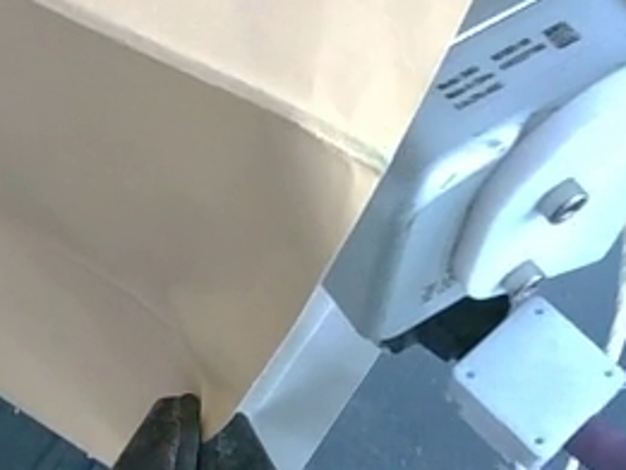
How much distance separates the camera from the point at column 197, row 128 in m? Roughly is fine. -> 0.11 m
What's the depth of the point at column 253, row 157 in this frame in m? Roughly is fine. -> 0.11 m
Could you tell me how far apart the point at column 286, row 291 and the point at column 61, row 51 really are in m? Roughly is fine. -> 0.04 m
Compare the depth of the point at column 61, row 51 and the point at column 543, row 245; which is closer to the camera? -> The point at column 61, row 51
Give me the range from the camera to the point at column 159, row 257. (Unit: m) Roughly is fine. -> 0.13 m
